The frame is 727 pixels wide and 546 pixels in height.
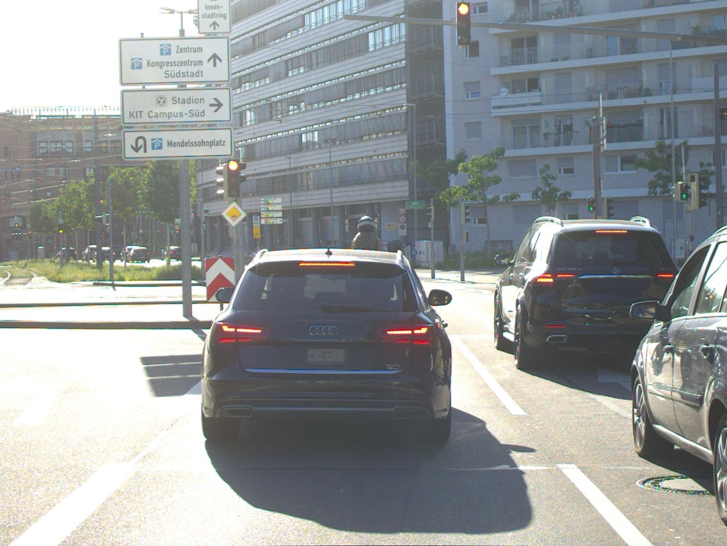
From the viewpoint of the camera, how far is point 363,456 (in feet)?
35.9

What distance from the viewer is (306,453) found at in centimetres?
1105

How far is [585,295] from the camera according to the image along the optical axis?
56.9 feet

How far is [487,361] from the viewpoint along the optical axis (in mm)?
18905

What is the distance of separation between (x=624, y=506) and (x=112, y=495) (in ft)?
9.92

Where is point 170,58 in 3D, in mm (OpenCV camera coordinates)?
(-3449, -3801, 27908)

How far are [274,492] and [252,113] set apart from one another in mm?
19031

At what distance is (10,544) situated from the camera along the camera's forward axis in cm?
791

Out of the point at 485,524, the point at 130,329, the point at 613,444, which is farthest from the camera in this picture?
the point at 130,329

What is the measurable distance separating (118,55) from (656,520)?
826 inches

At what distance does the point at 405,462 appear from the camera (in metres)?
10.7

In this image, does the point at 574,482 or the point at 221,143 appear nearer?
the point at 574,482

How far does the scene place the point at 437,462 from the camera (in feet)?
35.0

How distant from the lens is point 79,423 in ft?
43.2

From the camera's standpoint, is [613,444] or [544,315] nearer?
[613,444]

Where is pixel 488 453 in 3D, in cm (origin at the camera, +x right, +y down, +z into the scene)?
(89, 128, 1108)

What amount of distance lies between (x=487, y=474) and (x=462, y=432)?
218 centimetres

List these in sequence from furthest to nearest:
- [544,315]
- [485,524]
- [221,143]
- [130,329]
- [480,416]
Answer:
[221,143] > [130,329] > [544,315] > [480,416] > [485,524]

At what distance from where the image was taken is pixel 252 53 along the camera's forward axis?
27647 millimetres

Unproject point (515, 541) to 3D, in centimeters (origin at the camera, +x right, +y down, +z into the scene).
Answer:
(77, 135, 790)

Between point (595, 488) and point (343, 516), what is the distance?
1766 millimetres

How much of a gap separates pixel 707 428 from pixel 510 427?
3.91 metres
